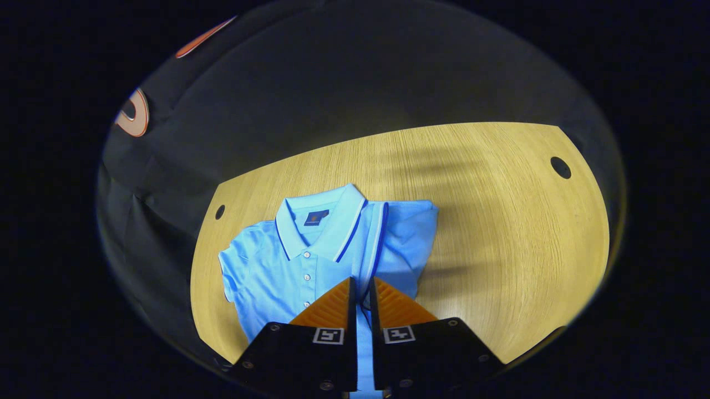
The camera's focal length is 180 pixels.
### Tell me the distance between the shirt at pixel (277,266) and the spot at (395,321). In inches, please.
8.8

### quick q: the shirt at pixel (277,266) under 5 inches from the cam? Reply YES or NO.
NO

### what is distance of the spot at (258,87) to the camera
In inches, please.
7.0

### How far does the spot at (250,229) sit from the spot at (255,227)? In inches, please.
0.6

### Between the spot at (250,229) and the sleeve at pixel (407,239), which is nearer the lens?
sleeve at pixel (407,239)

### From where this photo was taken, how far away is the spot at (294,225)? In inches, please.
10.8

